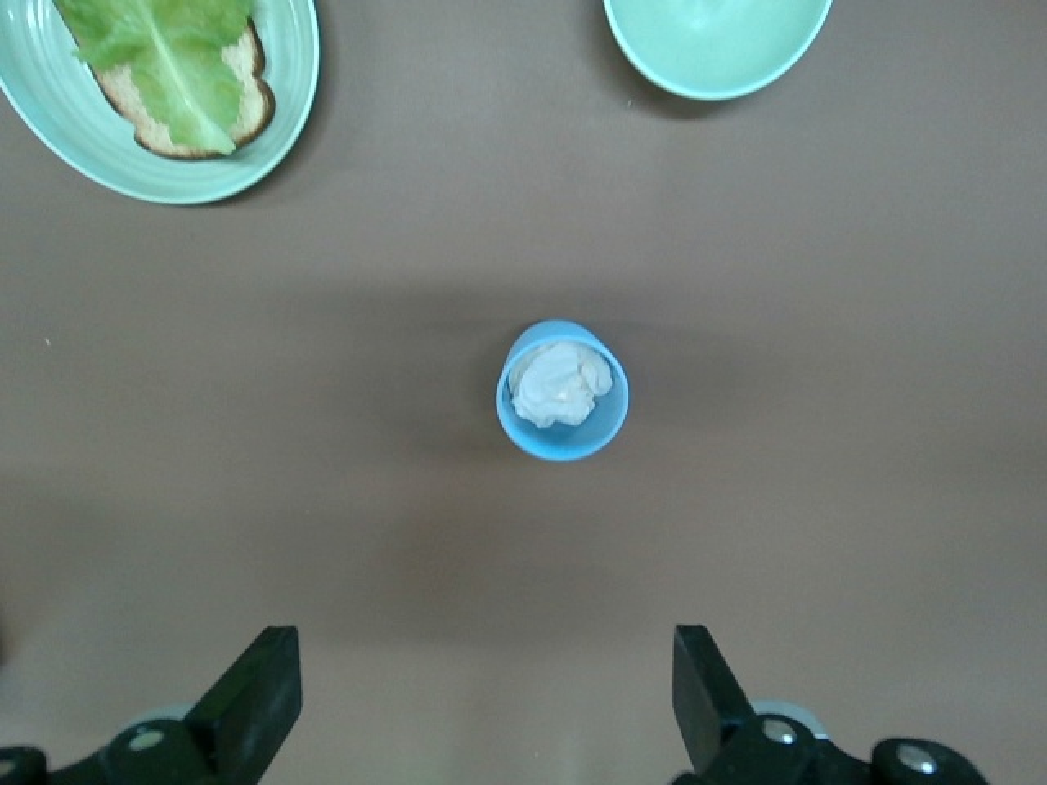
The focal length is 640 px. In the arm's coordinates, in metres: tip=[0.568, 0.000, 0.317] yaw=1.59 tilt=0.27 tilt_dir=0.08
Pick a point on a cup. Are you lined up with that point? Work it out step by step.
Cup: at (558, 442)
Going straight down, the gripper lands at: (503, 373)
Offset right in the image ≈ 0.034 m
Offset up in the image ≈ -0.054 m
Image right, in the arm's axes = (cos(yaw), sin(yaw)) = (cos(1.59), sin(1.59)) = (-0.019, 1.000)
Image up, in the arm's axes = (-sin(yaw), cos(yaw)) = (-1.000, -0.019)
Move = offset right · image right + offset up · image up = 0.034 · (-0.019, 1.000) + (-0.054) · (-1.000, -0.019) = (0.053, 0.035) m
New position = tip + move = (0.568, 0.000) + (0.053, 0.035) = (0.621, 0.035) m
Length of the move = √(0.053² + 0.035²) = 0.064 m
Lined up (within 0.02 m)? 0.064 ≥ 0.02, so no
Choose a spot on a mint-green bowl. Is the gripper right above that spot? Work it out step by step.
Mint-green bowl: at (707, 49)
Going straight down, the gripper lands at: (503, 373)
Offset right in the image ≈ 0.135 m
Offset up in the image ≈ 0.181 m
Image right, in the arm's axes = (cos(yaw), sin(yaw)) = (cos(1.59), sin(1.59)) = (-0.019, 1.000)
Image up, in the arm's axes = (-sin(yaw), cos(yaw)) = (-1.000, -0.019)
Move = offset right · image right + offset up · image up = 0.135 · (-0.019, 1.000) + 0.181 · (-1.000, -0.019) = (-0.184, 0.132) m
New position = tip + move = (0.568, 0.000) + (-0.184, 0.132) = (0.384, 0.132) m
Length of the move = √((-0.184)² + 0.132²) = 0.226 m
Lined up (within 0.02 m)? 0.226 ≥ 0.02, so no
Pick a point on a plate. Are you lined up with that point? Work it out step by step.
Plate: at (49, 85)
Going straight down, the gripper lands at: (503, 373)
Offset right in the image ≈ -0.278 m
Offset up in the image ≈ 0.168 m
Image right, in the arm's axes = (cos(yaw), sin(yaw)) = (cos(1.59), sin(1.59)) = (-0.019, 1.000)
Image up, in the arm's axes = (-sin(yaw), cos(yaw)) = (-1.000, -0.019)
Move = offset right · image right + offset up · image up = -0.278 · (-0.019, 1.000) + 0.168 · (-1.000, -0.019) = (-0.163, -0.281) m
New position = tip + move = (0.568, 0.000) + (-0.163, -0.281) = (0.405, -0.281) m
Length of the move = √((-0.163)² + (-0.281)²) = 0.325 m
Lined up (within 0.02 m)? 0.325 ≥ 0.02, so no
